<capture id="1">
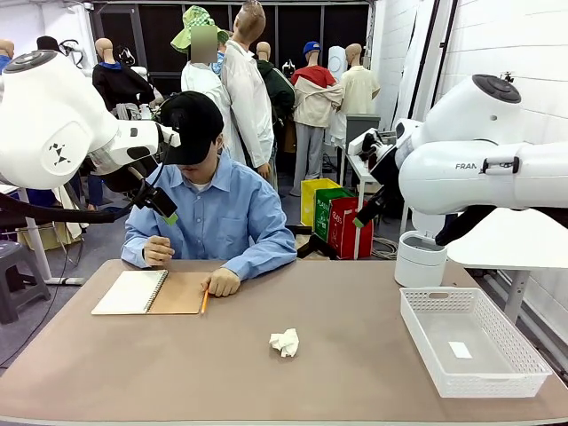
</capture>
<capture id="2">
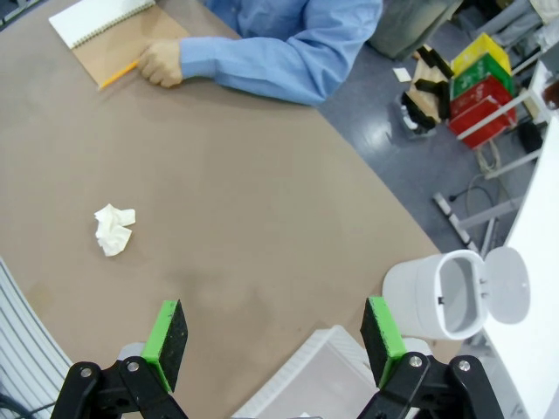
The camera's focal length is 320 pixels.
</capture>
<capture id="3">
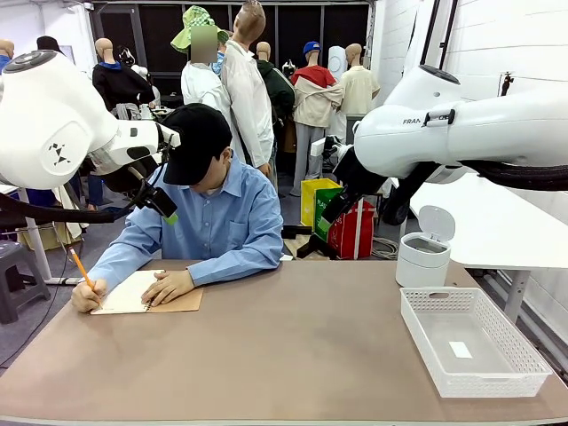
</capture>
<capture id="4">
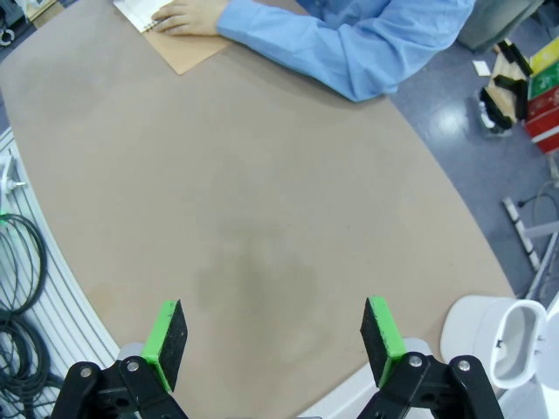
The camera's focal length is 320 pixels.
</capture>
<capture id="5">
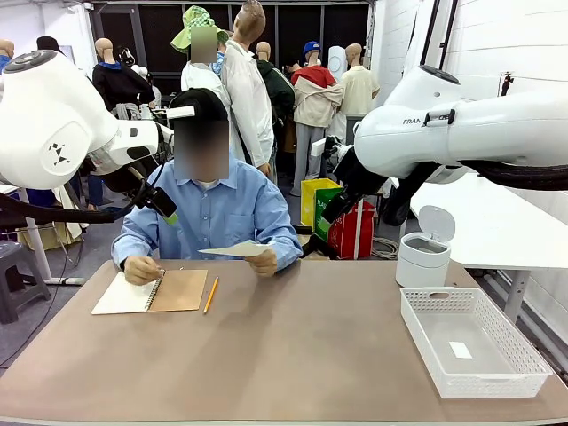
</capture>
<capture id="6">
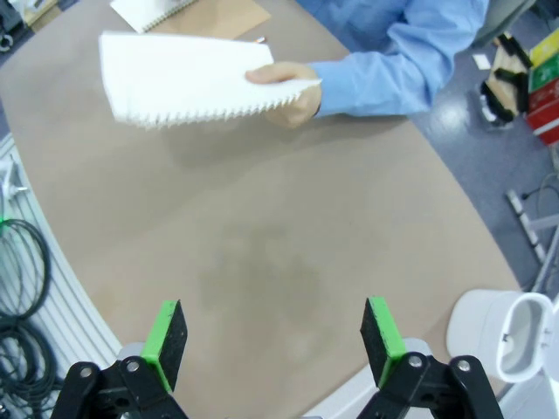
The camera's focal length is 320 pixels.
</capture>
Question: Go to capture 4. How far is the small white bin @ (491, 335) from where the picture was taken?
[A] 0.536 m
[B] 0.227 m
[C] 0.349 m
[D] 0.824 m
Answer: C

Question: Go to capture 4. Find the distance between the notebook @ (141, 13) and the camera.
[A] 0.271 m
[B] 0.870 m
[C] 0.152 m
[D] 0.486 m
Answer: D

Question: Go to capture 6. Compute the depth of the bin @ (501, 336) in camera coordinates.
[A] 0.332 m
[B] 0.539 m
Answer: A

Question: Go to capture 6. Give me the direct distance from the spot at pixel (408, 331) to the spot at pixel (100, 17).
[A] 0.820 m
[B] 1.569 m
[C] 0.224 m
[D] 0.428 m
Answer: A

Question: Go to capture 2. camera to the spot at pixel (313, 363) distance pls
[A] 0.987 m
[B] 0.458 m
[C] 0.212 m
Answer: B

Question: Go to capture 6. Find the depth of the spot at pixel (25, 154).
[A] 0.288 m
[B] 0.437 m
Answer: B

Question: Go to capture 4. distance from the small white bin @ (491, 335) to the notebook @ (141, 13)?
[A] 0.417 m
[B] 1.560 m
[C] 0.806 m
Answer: C

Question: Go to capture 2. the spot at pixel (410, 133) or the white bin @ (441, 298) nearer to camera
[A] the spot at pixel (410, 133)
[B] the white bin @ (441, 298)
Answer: B

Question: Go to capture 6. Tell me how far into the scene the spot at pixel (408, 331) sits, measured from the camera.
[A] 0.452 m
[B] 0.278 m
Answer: A

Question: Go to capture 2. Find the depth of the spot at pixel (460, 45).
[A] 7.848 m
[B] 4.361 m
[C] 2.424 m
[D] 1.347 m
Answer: C

